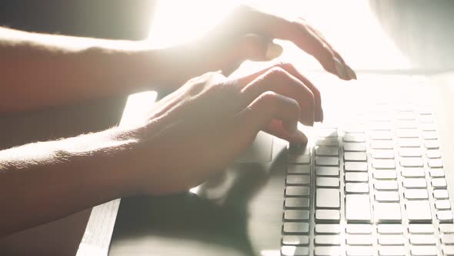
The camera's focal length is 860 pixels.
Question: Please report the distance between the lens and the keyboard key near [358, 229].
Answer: The depth is 49.2 cm.

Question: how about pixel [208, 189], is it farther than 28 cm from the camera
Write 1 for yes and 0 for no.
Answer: 1

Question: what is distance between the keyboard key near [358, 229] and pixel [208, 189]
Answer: Just about 10.0 cm.

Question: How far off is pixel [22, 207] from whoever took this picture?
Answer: The depth is 51.3 cm.

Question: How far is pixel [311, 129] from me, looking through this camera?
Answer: I'd estimate 57.3 cm.

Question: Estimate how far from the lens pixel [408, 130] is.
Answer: Depth: 55.7 cm.

